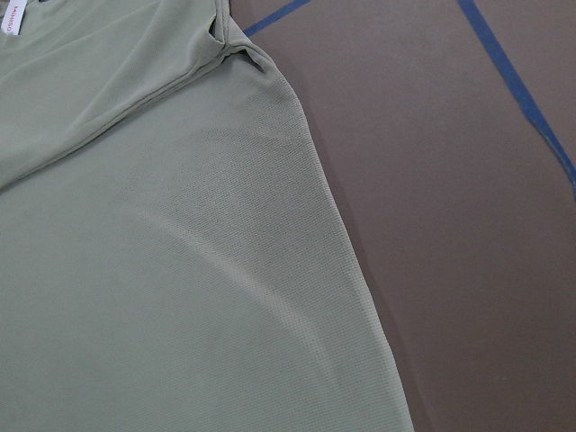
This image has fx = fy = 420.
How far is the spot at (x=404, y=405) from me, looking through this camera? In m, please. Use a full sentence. From the lens, the spot at (x=404, y=405) is about 0.26m away.
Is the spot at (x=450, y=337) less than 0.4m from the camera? yep
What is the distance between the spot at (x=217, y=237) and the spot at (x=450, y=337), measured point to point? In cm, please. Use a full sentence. In the real scene, the spot at (x=217, y=237) and the spot at (x=450, y=337) are separated by 19cm, point to point.
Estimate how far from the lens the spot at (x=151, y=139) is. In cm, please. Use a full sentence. The z-distance from the camera to the spot at (x=151, y=139) is 40cm.
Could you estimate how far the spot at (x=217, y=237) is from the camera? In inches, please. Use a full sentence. The estimated depth of the spot at (x=217, y=237) from the camera is 14in.
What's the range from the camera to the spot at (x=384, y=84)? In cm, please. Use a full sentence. Relative to the camera, the spot at (x=384, y=84) sits at a depth of 33cm.
